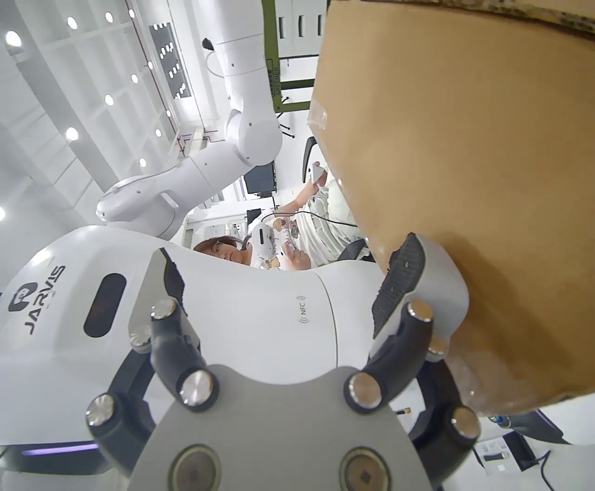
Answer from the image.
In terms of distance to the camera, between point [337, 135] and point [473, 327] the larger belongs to point [337, 135].
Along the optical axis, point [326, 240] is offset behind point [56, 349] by 24.3 inches.
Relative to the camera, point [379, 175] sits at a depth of 6.5 inches.
